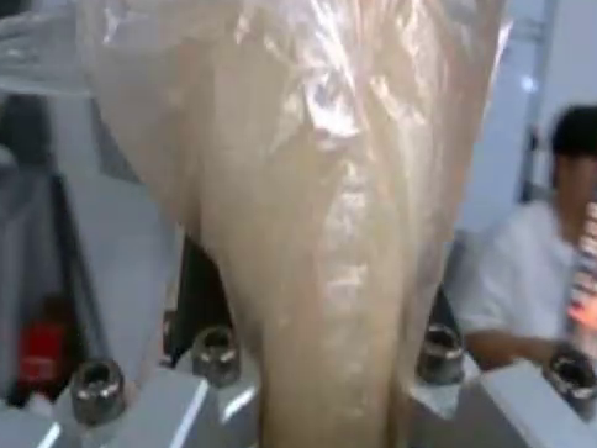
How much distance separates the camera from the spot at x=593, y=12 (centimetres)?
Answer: That's 308.2 centimetres.
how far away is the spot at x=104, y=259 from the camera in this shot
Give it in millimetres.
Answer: Approximately 2745 millimetres.
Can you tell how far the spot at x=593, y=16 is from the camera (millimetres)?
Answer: 3085 millimetres or so.
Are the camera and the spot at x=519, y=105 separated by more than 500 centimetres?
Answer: no
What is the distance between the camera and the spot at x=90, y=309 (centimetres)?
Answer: 261.7 centimetres.
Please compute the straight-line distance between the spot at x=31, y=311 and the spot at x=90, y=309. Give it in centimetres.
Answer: Best guess: 25.3 centimetres.
